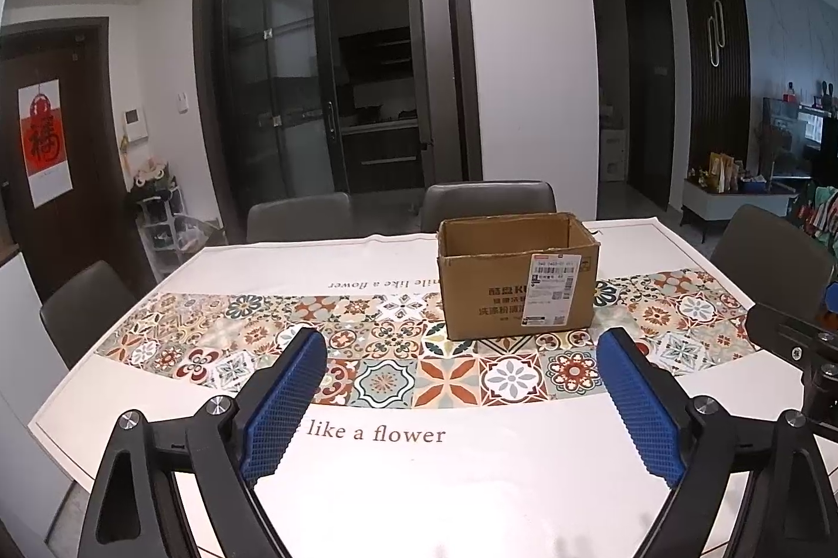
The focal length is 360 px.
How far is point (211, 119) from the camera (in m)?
1.651
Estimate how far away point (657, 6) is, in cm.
238.1
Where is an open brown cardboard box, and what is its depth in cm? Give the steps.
Pixel: (517, 279)
Edge pixels: (440, 280), (596, 269)
Span in pixels = √((596 − 440)² + (280 − 269)²) = 156 px
Real span ≈ 22.9 cm
Depth = focal length × real span / span in pixels = 360 × 22.9 / 156 = 52.8 cm
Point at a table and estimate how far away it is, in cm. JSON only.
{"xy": [407, 489], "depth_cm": 31.7}
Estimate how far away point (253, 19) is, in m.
1.497
